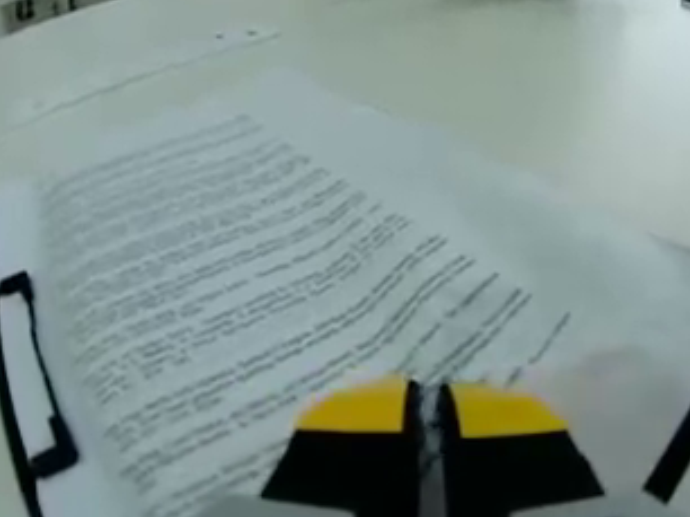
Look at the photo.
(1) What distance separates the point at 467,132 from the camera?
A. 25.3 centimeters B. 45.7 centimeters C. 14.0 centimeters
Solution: A.
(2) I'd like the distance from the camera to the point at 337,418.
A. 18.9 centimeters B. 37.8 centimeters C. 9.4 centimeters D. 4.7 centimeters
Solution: C.
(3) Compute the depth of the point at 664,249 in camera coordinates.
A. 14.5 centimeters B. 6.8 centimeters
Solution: A.
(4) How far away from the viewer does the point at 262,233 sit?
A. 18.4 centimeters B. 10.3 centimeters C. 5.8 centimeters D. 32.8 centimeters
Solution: A.
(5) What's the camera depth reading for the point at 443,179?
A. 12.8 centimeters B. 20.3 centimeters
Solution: B.
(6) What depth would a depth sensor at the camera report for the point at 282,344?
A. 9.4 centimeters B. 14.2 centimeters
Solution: B.
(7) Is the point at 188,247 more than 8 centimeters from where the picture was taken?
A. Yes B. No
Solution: A.
